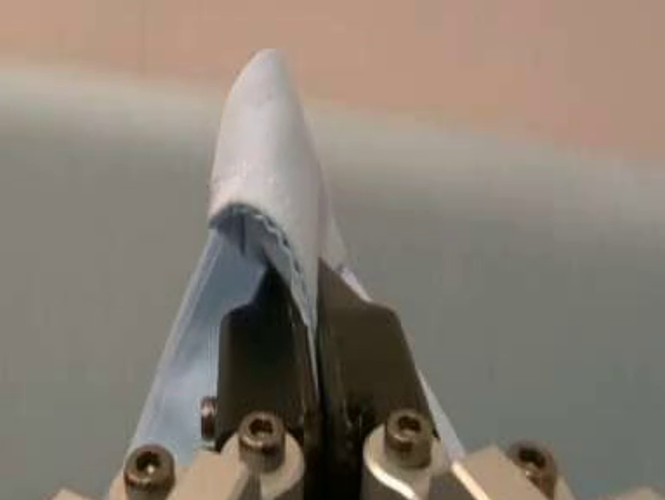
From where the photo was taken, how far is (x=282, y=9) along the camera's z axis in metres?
0.530

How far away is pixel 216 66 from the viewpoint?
536 millimetres

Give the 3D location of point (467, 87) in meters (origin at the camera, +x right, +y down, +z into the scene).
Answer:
(0.118, -0.108, 0.540)

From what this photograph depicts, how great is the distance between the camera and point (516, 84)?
53.8 centimetres

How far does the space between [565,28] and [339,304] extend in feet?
1.567

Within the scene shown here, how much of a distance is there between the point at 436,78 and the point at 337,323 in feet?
1.472

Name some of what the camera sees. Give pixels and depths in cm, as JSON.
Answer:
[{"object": "blue garment", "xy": [266, 162], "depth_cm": 13.0}]

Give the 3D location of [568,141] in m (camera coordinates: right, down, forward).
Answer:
(0.206, -0.071, 0.543)

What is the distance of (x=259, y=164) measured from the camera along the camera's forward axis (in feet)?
0.425

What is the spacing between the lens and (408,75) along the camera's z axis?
539mm

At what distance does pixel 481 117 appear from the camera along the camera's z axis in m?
0.544

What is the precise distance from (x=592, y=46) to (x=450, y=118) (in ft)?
0.405

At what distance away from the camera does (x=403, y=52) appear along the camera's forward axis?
53.6cm

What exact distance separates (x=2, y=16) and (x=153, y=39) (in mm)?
159

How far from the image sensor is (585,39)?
533mm
